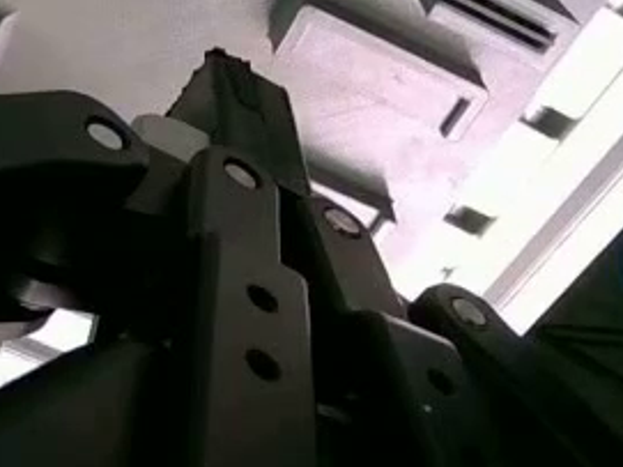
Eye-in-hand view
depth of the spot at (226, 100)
That's 150 mm.
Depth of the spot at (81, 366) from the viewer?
Somewhere near 85 mm.
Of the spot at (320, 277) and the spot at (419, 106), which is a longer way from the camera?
The spot at (419, 106) is the more distant one.
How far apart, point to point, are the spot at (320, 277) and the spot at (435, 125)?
Estimated: 150 mm.
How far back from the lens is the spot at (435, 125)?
Close to 261 mm.
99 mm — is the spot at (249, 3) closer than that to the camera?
No
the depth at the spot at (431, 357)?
About 104 mm from the camera.
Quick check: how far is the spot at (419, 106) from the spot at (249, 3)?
Looks like 55 mm.
